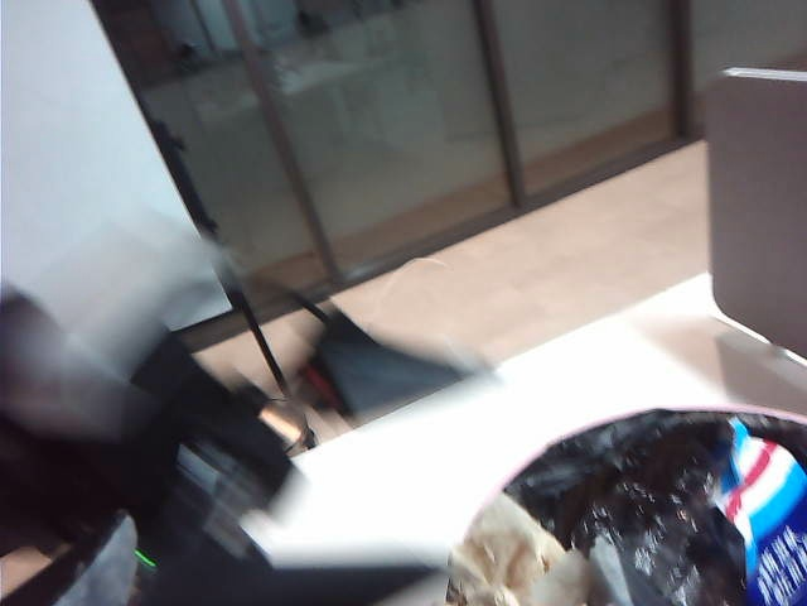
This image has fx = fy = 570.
The liner located at (631, 485) right of the gripper?
A: Yes B: No
Answer: A: Yes
Ignoring left-right and up-down, how far ahead of the fingers along the approach axis is the liner located at (631, 485)?
A: 9 cm B: 52 cm C: 17 cm D: 29 cm
Answer: C: 17 cm
